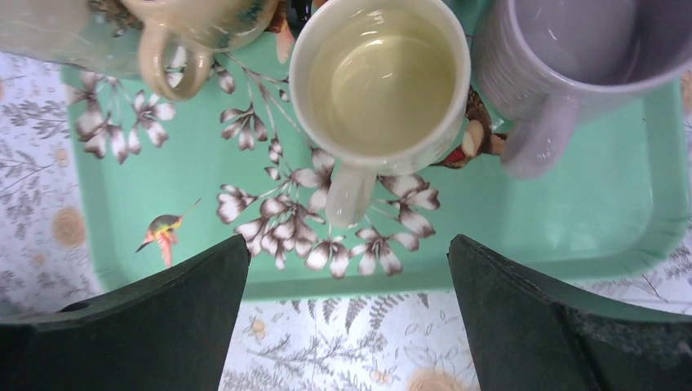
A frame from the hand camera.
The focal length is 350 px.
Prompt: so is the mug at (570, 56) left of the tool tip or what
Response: no

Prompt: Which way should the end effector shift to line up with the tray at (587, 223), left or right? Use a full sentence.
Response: The tray at (587, 223) lies to the gripper's right.

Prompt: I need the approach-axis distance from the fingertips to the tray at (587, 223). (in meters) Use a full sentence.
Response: Projected onto the approach axis, the distance from the fingertips to the tray at (587, 223) comes to 0.06 m.

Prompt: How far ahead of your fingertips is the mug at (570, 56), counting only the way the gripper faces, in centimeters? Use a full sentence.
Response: The fingertips would come level with the mug at (570, 56) after a forward move of 14 cm.

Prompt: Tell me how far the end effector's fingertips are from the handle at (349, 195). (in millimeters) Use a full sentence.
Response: Distance from the claw tips to the handle at (349, 195) is estimated at 49 mm.

